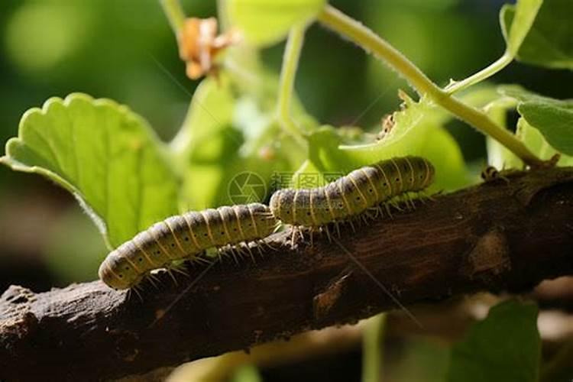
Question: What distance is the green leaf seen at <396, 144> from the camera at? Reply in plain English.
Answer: The z-distance from the camera to the green leaf seen at <396, 144> is 11.1 in.

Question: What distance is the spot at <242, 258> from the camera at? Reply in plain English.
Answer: The z-distance from the camera to the spot at <242, 258> is 10.5 in.

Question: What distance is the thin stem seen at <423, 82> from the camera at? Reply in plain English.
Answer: The z-distance from the camera to the thin stem seen at <423, 82> is 10.3 in.

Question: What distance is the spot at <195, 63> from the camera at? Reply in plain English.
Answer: The z-distance from the camera to the spot at <195, 63> is 12.9 in.

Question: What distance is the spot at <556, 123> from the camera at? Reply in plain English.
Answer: The z-distance from the camera to the spot at <556, 123> is 10.2 in.

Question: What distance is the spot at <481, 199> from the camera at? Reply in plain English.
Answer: The z-distance from the camera to the spot at <481, 199> is 10.5 in.

